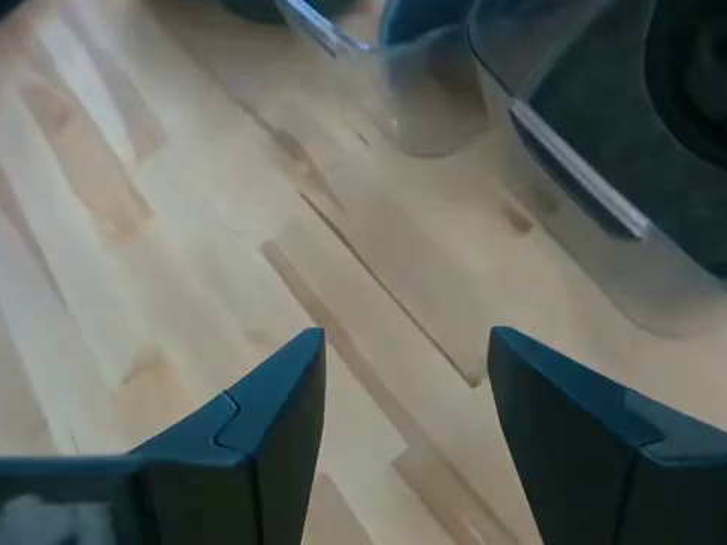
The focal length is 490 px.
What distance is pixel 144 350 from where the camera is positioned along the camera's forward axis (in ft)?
1.060

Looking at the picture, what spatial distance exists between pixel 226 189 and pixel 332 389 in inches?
6.41

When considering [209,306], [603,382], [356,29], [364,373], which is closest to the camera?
[603,382]

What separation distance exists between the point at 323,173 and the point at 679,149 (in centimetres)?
20.7

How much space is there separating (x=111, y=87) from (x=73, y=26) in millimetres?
102

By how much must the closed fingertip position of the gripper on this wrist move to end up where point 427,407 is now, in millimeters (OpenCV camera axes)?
(22, 54, 155)

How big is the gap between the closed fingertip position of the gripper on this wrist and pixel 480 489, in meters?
0.169

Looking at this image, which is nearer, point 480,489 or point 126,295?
point 480,489

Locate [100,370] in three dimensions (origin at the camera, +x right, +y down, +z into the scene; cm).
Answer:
(-17.4, 6.5, 32.7)

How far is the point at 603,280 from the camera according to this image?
26.0cm

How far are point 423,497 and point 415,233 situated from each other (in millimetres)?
147

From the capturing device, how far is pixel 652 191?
0.251 metres

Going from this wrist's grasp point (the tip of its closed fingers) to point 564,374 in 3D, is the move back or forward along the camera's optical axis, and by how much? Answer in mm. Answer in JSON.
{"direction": "back", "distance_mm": 27}

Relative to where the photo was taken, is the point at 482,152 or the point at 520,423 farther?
the point at 482,152

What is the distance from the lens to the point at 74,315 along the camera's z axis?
347 mm

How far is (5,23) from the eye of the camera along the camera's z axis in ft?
1.617

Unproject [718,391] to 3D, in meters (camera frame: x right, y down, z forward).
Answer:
(0.169, 0.057, 0.230)

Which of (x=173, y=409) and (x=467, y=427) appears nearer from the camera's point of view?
(x=467, y=427)

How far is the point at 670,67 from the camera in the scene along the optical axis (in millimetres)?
259

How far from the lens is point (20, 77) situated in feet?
1.498

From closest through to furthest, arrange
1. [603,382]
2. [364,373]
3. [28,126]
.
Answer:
1. [603,382]
2. [364,373]
3. [28,126]

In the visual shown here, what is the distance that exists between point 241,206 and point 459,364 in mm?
182

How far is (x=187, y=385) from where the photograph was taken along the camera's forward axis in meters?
0.307

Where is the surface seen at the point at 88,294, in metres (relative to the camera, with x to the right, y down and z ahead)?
(-0.195, 0.016, 0.350)

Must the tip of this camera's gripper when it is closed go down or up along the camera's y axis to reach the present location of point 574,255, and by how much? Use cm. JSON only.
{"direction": "up", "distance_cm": 2.8}

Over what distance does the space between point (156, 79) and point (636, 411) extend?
43.6cm

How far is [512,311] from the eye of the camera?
26.9 centimetres
